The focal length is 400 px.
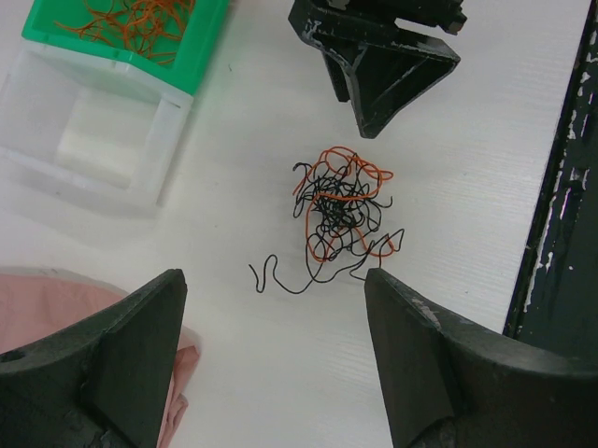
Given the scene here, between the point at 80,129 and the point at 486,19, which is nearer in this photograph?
the point at 486,19

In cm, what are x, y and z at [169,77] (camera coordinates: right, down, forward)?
(-12.2, -13.9, 37.5)

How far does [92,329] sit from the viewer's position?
8.7 cm

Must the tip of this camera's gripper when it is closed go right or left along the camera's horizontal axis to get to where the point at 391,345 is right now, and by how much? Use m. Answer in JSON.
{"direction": "right", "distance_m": 0.035}

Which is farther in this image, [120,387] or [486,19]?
[486,19]

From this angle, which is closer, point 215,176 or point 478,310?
point 478,310

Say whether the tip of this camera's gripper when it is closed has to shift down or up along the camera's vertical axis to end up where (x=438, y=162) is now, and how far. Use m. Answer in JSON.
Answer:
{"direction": "up", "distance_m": 0.073}

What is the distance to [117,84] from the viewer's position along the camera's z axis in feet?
1.314

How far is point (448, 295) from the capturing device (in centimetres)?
34.3

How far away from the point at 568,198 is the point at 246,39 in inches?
13.06

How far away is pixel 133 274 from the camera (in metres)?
0.414

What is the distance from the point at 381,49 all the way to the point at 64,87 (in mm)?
383

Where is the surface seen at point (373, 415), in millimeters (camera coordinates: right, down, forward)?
(63, 163, 344)

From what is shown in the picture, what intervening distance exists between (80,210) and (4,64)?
0.787 feet

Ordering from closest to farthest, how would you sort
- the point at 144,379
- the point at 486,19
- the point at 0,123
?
the point at 144,379
the point at 486,19
the point at 0,123

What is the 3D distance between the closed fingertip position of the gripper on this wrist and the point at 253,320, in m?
0.243

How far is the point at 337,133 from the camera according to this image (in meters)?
0.383

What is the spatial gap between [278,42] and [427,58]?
0.727 feet

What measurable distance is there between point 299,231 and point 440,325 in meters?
0.290

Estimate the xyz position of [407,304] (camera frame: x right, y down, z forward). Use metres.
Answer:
(0.028, 0.021, 0.105)

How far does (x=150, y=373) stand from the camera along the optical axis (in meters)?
0.105

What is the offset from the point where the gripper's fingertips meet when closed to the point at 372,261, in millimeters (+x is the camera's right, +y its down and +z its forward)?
(74, 14, 211)

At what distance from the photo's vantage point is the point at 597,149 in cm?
33.0

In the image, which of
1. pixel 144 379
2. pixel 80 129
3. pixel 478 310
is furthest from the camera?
pixel 80 129

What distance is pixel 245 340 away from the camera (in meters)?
0.378

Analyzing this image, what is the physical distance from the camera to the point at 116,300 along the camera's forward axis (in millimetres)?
399

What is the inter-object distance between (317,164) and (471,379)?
1.059 ft
